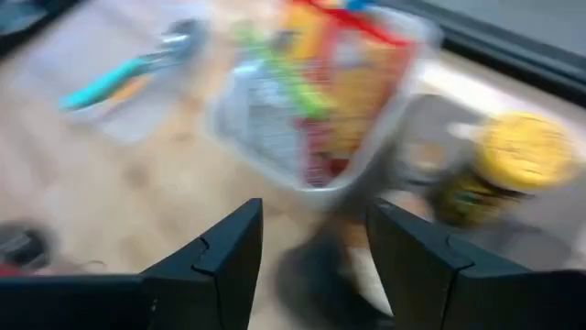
nearer of the spot at pixel x=145, y=100 and the spot at pixel x=505, y=227	spot at pixel x=505, y=227
the spot at pixel x=145, y=100 / the spot at pixel x=441, y=283 distance (mm)	411
depth of the spot at pixel x=153, y=126 (mm)	369
the spot at pixel x=582, y=247 z distance from camera (mm)	245
3D distance between the spot at pixel x=569, y=156 and the spot at pixel x=582, y=247 (mm)	138
the spot at pixel x=540, y=253 z distance from camera (mm)	245
true distance the spot at pixel x=505, y=227 to the spot at pixel x=540, y=253 (mm)	30
